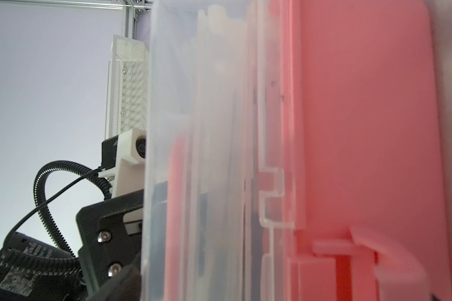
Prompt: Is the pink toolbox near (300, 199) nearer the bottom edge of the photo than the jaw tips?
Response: No.

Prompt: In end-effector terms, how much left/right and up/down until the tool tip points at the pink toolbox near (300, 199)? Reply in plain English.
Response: 1.4 cm to the right and 3.2 cm up to line up with the pink toolbox near (300, 199).

